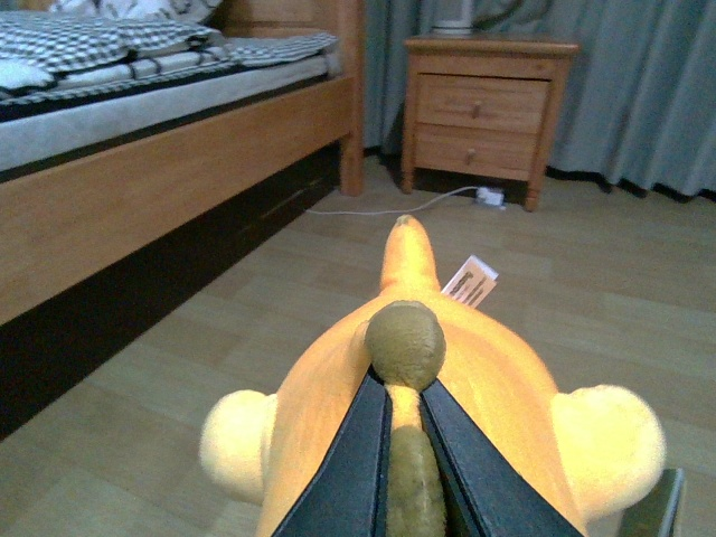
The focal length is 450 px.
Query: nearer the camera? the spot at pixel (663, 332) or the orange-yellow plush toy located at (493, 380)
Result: the orange-yellow plush toy located at (493, 380)
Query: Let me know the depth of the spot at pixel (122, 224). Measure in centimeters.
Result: 74.8 cm
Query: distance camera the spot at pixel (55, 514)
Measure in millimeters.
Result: 618 mm
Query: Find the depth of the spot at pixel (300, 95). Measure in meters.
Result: 1.111 m
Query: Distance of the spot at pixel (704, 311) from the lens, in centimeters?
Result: 103.0 cm
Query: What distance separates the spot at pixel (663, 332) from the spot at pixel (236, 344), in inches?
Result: 36.3 in
